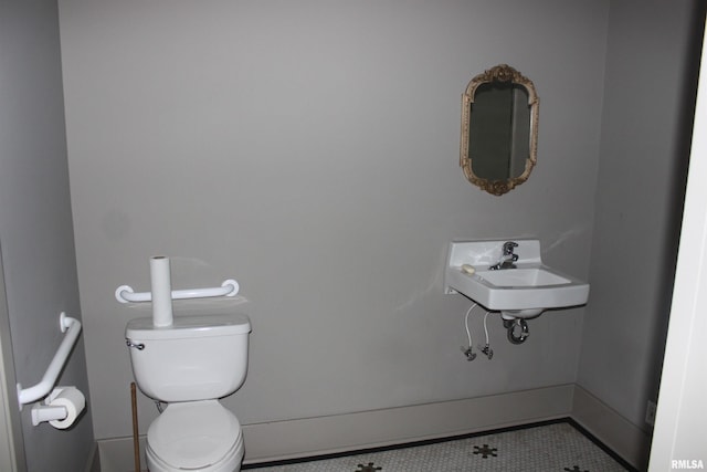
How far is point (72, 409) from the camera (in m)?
1.36
